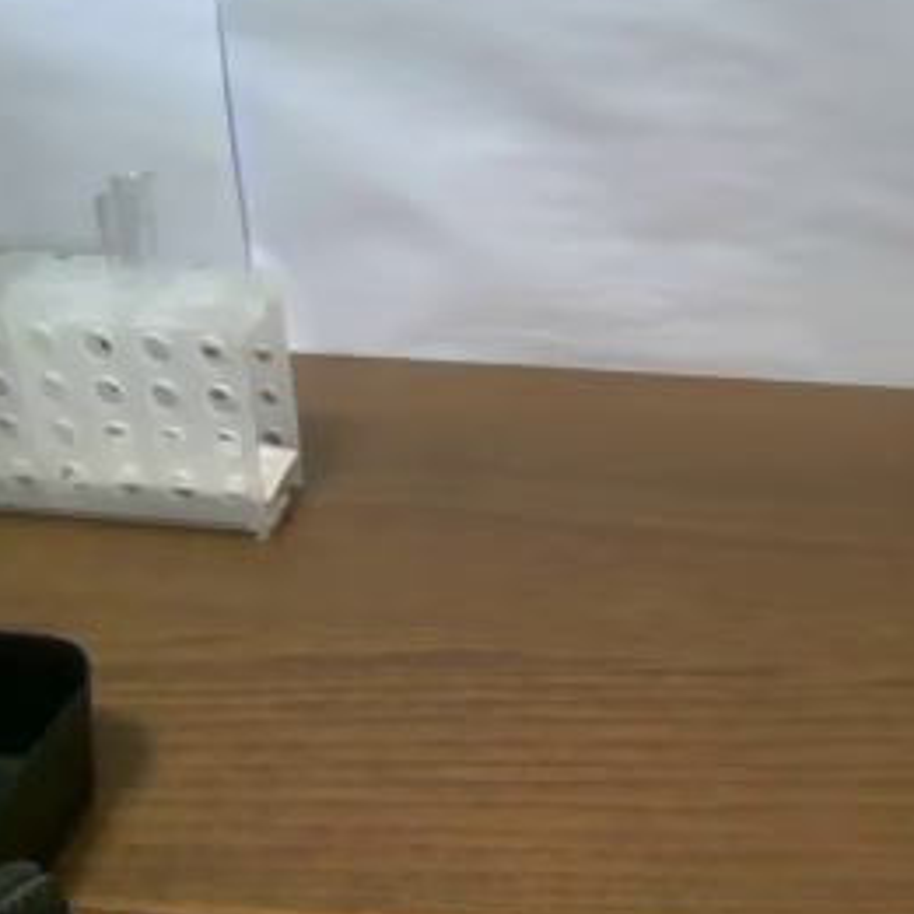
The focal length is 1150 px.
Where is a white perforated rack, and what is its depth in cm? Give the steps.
Pixel: (40, 383)
Opposite edges: (29, 509), (48, 257)
Apparent size = √((48 - 29)² + (509 - 257)²) = 253 px
True size ≈ 10.1 cm
Distance = focal length × true size / apparent size = 1150 × 10.1 / 253 = 45.9 cm
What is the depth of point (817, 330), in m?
0.609
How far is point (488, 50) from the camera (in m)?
0.541
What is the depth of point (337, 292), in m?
0.604
